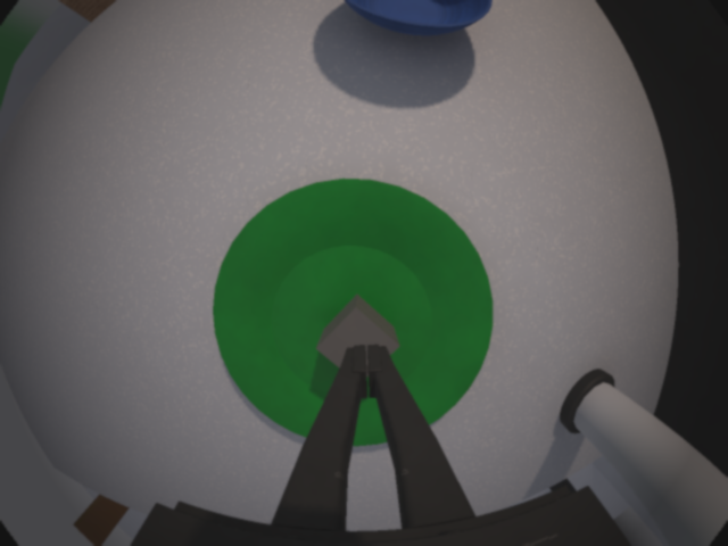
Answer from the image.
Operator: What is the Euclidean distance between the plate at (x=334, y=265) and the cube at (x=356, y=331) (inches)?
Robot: Roughly 2.4 inches in a straight line.
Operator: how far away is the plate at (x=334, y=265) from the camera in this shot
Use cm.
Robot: The camera is 21.9 centimetres from the plate at (x=334, y=265).
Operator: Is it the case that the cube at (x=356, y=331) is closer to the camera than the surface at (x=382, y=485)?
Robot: Yes.
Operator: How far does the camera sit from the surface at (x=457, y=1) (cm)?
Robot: About 16.9 centimetres from the camera.
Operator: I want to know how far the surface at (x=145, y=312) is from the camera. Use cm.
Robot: Roughly 23.0 centimetres from the viewpoint.
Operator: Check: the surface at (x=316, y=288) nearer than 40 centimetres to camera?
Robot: Yes.
